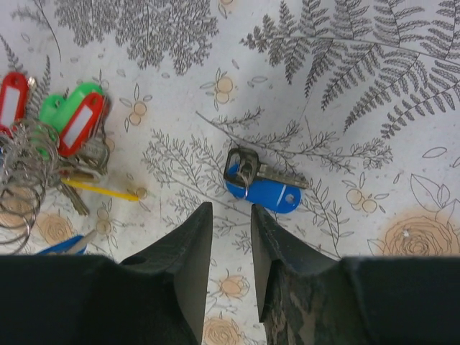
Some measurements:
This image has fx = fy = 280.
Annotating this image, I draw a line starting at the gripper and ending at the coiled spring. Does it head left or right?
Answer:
Left
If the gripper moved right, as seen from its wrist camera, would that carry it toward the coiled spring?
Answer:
No
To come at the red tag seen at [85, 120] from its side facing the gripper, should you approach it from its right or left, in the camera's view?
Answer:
Right
